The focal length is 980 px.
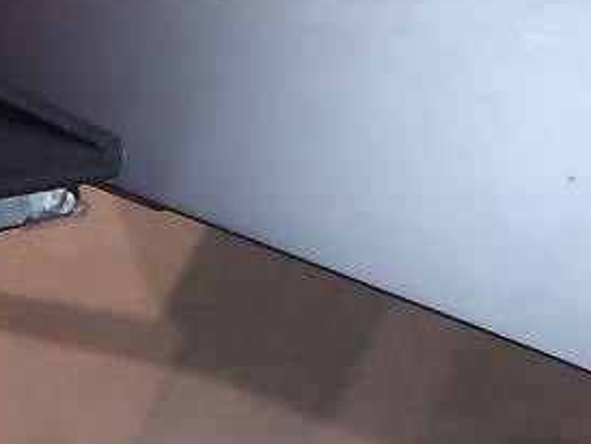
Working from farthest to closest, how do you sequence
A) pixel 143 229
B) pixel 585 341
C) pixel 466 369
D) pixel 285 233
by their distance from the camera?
pixel 143 229 → pixel 466 369 → pixel 285 233 → pixel 585 341

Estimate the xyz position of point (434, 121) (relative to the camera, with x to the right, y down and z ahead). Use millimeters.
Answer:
(40, -29, 279)

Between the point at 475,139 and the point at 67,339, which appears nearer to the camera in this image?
the point at 475,139

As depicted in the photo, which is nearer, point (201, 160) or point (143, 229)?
point (201, 160)

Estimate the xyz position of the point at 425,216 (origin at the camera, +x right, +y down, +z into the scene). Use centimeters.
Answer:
(3.6, -0.1, 26.7)

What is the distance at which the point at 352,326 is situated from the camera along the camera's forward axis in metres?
1.067

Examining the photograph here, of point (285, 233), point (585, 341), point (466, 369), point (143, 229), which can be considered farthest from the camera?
point (143, 229)

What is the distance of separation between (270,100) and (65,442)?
849 millimetres

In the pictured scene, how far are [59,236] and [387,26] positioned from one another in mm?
921

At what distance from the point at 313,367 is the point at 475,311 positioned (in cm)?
81.4

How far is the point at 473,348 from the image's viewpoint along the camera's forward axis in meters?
1.040

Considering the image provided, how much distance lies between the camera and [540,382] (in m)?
1.017

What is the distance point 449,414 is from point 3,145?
0.844 meters

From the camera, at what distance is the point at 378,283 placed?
261 millimetres

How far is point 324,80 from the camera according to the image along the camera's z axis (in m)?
0.291

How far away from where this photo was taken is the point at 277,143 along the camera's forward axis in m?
0.283

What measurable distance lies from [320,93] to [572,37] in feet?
0.249

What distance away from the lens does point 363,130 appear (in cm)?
28.1

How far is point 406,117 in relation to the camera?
0.281 m

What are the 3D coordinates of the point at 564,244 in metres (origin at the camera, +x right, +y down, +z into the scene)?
(0.071, 0.006, 0.257)

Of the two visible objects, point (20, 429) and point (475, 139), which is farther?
point (20, 429)

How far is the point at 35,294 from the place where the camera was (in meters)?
1.135

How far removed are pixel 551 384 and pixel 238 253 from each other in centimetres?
37.3
